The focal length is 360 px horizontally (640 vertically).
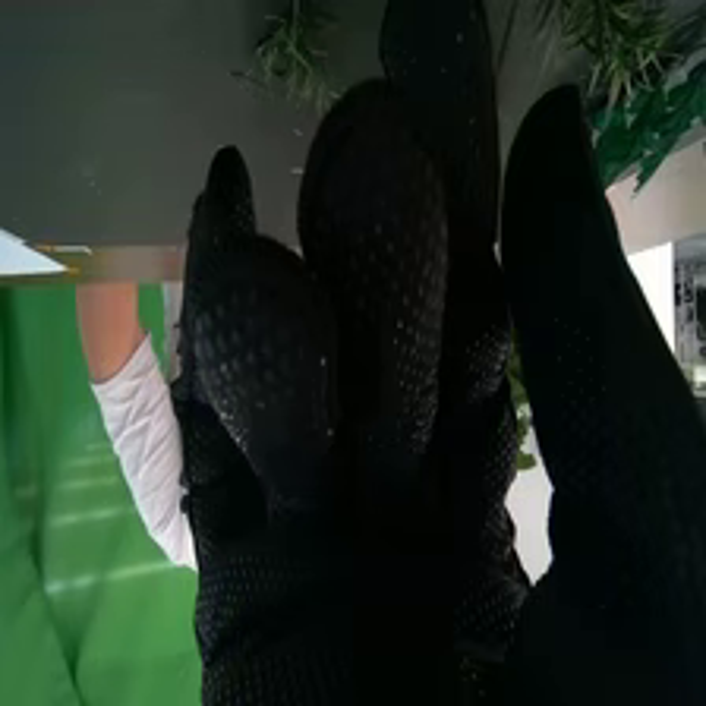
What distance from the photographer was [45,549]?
3.673 ft

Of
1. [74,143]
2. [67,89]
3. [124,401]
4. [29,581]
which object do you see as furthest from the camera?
[29,581]

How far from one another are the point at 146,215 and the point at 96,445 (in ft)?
3.92

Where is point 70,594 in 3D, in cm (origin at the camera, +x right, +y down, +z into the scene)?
(-92.6, 44.4, 114.4)

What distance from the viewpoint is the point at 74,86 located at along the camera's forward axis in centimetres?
13.0

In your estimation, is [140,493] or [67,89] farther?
[140,493]

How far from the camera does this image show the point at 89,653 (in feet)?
3.85

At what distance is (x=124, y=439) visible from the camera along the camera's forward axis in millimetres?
614

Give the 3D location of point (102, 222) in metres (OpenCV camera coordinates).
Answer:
(-0.171, -0.049, 0.237)

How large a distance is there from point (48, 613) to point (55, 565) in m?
0.09

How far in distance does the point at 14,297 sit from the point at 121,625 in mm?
679

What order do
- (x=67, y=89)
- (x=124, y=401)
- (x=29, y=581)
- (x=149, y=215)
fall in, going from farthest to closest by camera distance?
(x=29, y=581), (x=124, y=401), (x=149, y=215), (x=67, y=89)

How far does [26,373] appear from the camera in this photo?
43.70 inches

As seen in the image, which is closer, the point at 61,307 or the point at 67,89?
the point at 67,89

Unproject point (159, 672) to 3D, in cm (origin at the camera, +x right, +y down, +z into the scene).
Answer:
(-69.5, 63.9, 124.4)

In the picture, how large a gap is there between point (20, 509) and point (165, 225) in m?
1.28

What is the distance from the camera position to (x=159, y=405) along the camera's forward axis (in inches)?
24.88

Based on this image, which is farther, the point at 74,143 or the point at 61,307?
the point at 61,307

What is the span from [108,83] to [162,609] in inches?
54.22

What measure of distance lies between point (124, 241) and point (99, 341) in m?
0.36

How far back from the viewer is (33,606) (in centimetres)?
110.8

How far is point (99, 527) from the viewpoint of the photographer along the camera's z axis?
3.832 ft

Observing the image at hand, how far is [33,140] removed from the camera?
15.3cm
